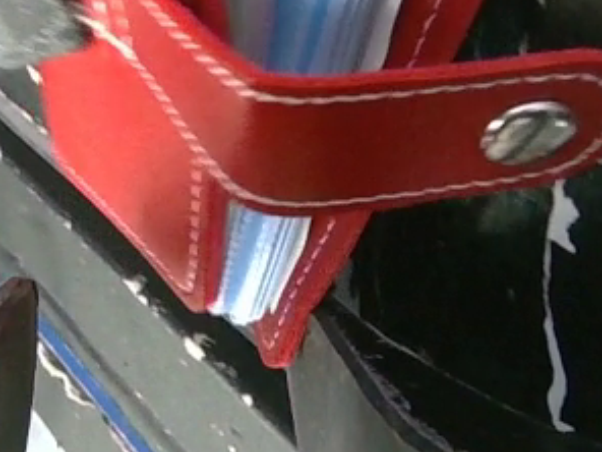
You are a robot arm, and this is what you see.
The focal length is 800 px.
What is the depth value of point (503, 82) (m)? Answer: 0.086 m.
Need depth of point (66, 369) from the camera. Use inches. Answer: 10.6 in.
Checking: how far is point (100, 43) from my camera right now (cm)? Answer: 12.3 cm.
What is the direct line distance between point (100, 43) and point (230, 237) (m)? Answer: 0.037 m.
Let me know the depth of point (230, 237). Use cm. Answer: 12.0 cm.
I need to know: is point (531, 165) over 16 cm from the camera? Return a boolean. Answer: False
